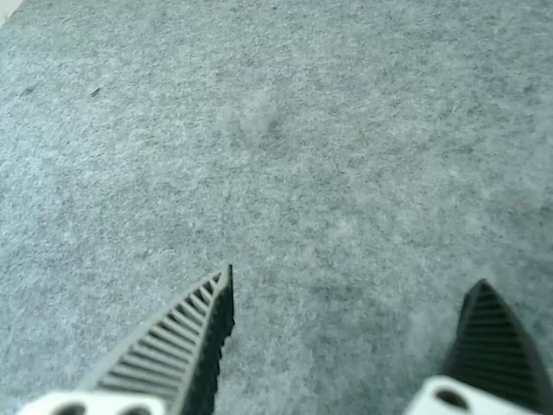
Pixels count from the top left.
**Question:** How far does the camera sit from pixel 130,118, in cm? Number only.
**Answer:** 27.8

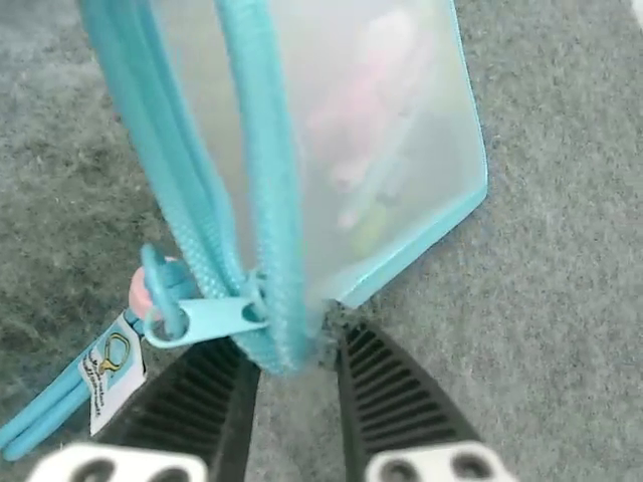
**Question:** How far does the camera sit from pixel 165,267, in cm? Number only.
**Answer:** 9.9

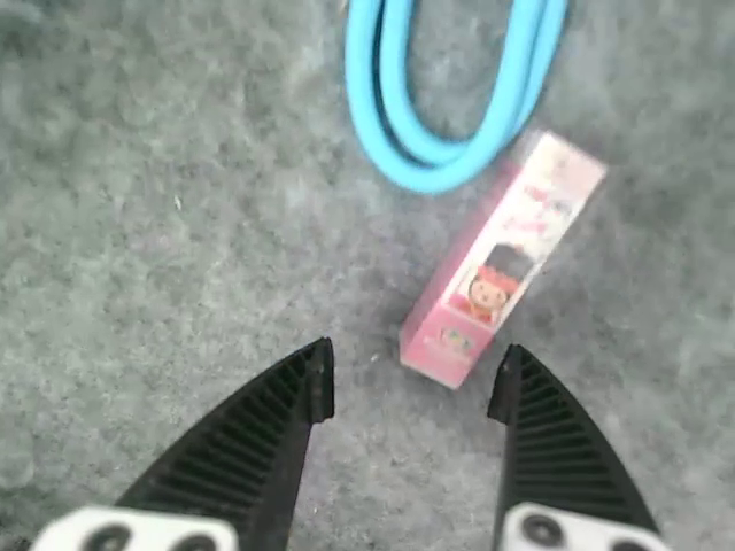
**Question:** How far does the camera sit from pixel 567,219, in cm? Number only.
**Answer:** 10.9

